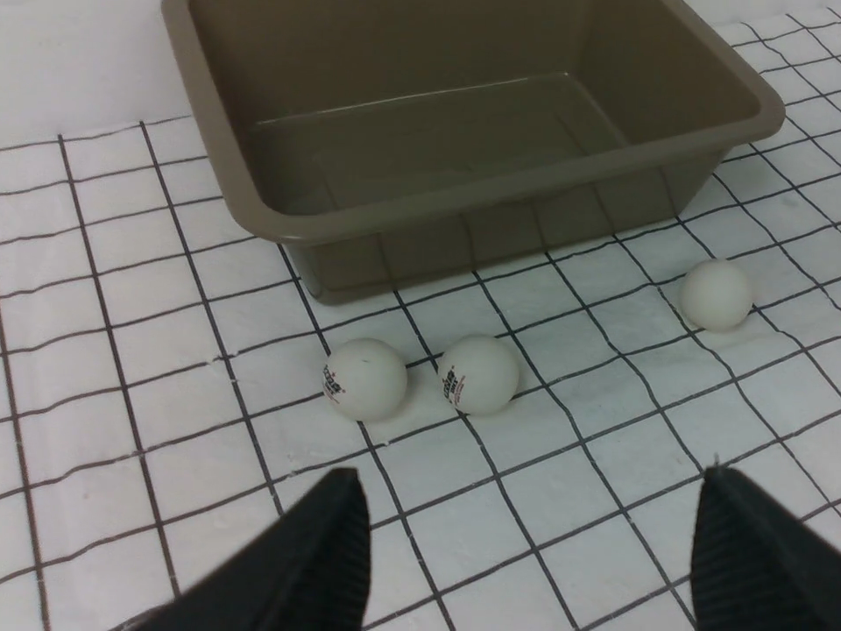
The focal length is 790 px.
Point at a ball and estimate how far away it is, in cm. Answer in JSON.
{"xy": [363, 373], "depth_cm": 36.6}
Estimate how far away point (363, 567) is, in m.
0.11
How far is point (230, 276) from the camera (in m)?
0.44
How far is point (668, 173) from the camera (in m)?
0.44
